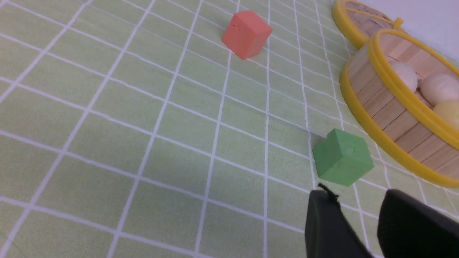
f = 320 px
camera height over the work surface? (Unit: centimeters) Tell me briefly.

The camera is at 18.2 cm.

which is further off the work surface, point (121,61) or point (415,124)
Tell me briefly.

It's point (415,124).

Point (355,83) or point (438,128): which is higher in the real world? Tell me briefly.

It's point (438,128).

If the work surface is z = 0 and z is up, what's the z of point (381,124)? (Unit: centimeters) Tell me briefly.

It's 1.8 cm up.

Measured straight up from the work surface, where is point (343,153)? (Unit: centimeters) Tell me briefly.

Its height is 3.3 cm.

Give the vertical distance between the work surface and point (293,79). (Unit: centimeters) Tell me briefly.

Its height is 0.0 cm.

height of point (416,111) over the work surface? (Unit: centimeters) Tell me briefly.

Its height is 5.7 cm.

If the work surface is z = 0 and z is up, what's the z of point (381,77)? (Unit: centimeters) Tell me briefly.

Its height is 5.2 cm.

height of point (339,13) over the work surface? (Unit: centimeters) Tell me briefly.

It's 1.8 cm up.

